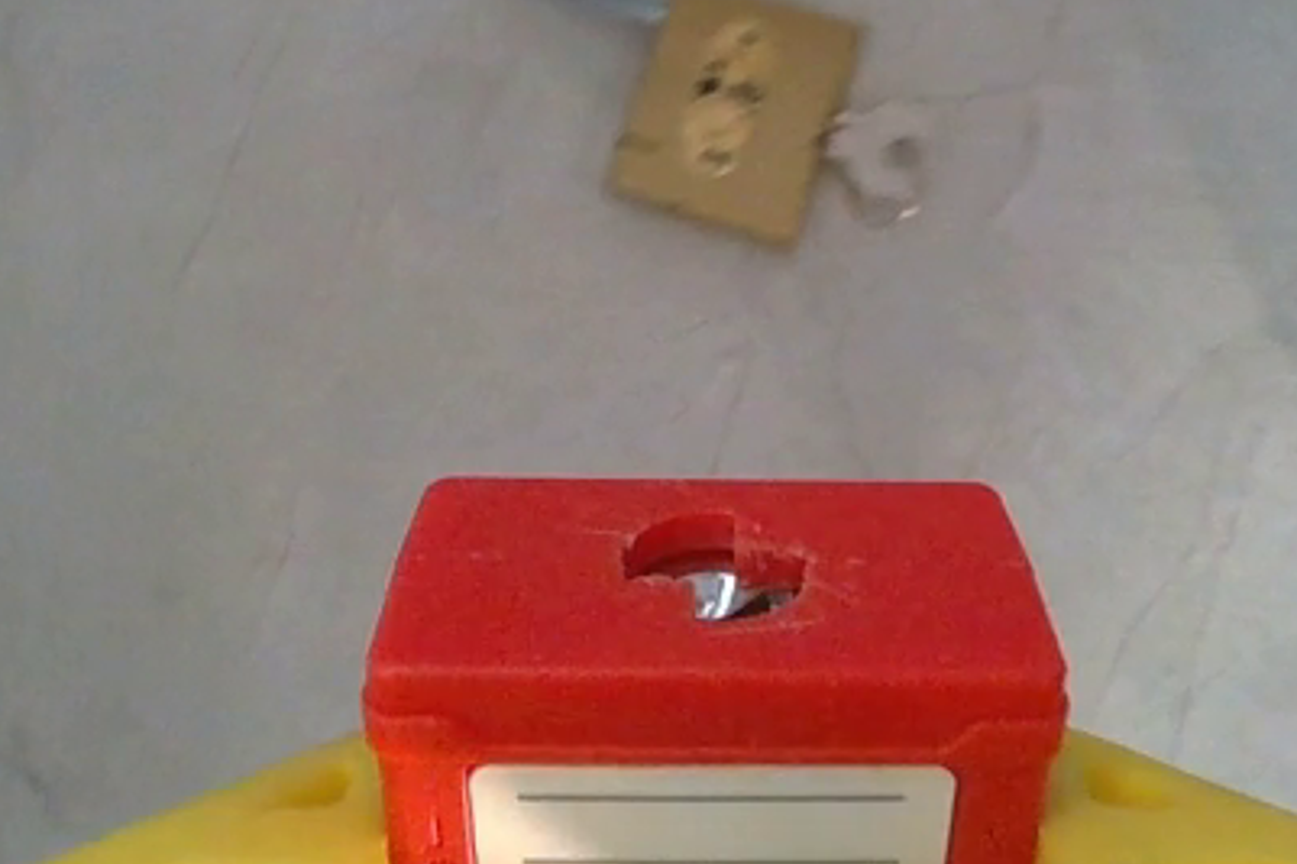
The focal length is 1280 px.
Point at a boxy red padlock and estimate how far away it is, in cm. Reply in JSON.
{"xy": [716, 736], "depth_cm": 6.7}
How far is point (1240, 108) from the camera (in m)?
0.26
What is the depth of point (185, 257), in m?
0.27
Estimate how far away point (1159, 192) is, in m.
0.26
